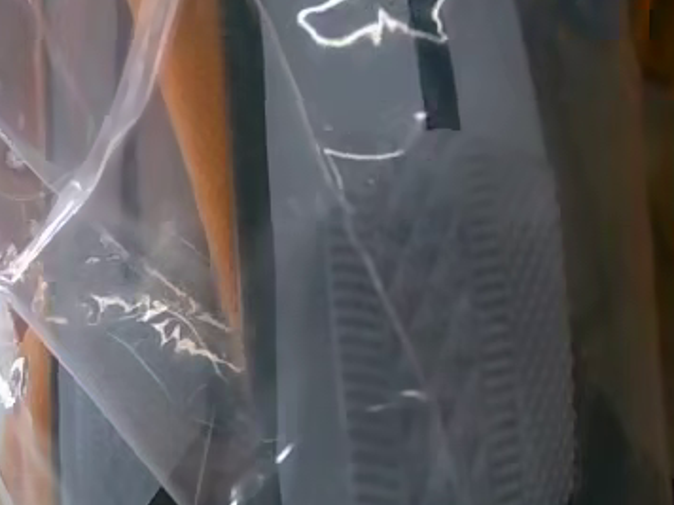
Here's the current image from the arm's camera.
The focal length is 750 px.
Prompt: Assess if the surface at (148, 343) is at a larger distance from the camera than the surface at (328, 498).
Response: Yes.

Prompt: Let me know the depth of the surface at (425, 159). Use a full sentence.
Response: From where the picture was taken, the surface at (425, 159) is about 6.4 centimetres away.

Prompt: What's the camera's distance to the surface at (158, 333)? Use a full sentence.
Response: The photo places the surface at (158, 333) at a depth of 8.2 centimetres.

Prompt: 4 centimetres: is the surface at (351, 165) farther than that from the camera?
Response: Yes.

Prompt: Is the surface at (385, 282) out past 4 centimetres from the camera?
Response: Yes.

